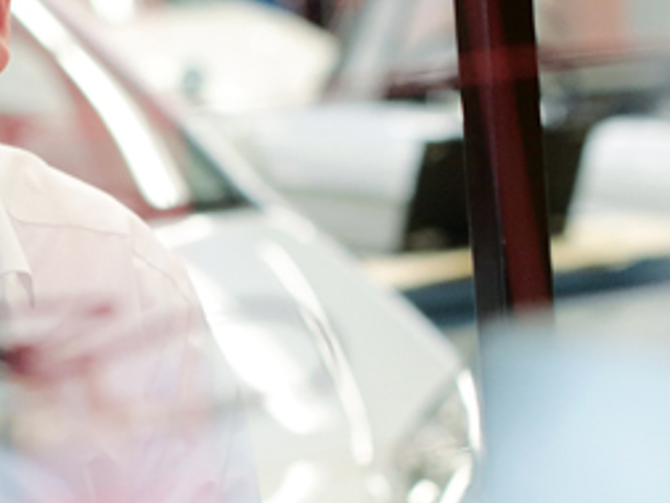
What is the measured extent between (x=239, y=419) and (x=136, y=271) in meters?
0.12

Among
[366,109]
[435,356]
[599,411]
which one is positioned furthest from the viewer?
[366,109]

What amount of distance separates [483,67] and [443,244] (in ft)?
2.96

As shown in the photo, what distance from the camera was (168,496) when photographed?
106 centimetres

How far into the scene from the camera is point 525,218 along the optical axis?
1.19 m

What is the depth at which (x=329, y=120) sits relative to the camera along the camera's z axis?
276 cm

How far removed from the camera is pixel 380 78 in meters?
2.61

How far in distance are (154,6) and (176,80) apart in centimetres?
15

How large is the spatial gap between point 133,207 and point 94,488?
28 cm

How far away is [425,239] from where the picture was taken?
221cm

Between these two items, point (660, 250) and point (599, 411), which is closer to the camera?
point (599, 411)

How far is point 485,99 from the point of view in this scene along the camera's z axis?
1158 mm

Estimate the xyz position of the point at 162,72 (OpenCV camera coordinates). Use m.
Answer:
(-0.20, -0.20, 2.27)

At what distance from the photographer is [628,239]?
3.59 ft

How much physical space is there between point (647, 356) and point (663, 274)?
0.99ft

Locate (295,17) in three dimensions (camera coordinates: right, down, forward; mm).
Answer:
(-45, -259, 2224)

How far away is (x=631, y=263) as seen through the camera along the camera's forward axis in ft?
3.50

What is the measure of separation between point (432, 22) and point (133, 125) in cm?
34

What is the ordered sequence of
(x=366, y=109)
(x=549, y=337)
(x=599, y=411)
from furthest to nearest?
(x=366, y=109) → (x=549, y=337) → (x=599, y=411)

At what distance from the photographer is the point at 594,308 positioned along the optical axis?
1.20 m

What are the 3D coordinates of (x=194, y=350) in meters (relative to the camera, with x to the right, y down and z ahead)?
(-0.08, 0.05, 1.08)

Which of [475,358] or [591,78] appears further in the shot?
[591,78]

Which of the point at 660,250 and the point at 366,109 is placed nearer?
the point at 660,250
